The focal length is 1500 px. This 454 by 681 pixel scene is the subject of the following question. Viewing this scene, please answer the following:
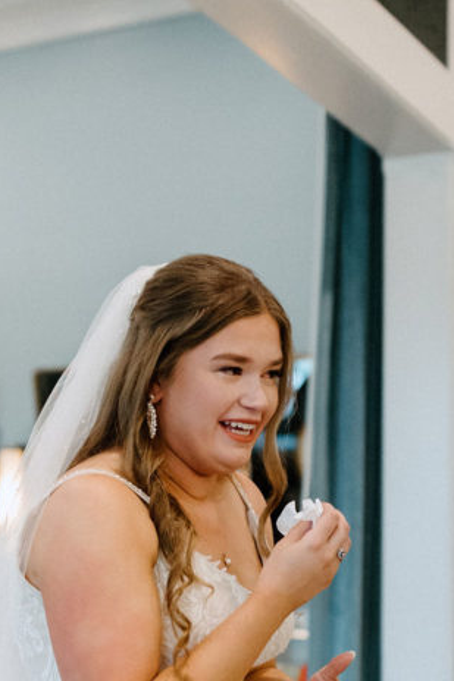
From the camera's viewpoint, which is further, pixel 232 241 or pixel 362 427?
pixel 232 241

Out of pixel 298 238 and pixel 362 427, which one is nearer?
pixel 362 427

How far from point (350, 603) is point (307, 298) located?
142cm

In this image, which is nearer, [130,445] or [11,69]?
[130,445]

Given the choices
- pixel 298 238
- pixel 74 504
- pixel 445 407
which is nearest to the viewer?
pixel 74 504

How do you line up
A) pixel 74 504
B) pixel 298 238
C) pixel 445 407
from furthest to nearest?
pixel 298 238, pixel 445 407, pixel 74 504

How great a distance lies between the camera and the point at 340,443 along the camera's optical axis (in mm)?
3863

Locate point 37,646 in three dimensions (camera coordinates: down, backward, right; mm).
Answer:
(383, -1858, -237)

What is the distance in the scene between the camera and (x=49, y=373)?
5.55 metres

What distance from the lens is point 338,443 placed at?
12.7 feet

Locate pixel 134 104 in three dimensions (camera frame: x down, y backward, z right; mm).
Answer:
(-835, -5427, -330)

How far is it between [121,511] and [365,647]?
225 centimetres

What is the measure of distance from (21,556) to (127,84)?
379cm

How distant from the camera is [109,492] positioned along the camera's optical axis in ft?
5.75

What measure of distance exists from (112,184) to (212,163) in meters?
0.45

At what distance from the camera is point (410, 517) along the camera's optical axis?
3754 mm

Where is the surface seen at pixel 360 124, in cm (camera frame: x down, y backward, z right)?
(-52, -366, 32)

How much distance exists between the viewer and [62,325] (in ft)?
18.3

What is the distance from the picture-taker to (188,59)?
17.4ft

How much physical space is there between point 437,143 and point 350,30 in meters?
0.52

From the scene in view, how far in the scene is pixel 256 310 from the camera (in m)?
1.85

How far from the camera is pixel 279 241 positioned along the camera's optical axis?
5.02m

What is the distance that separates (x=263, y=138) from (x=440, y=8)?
1.35 m
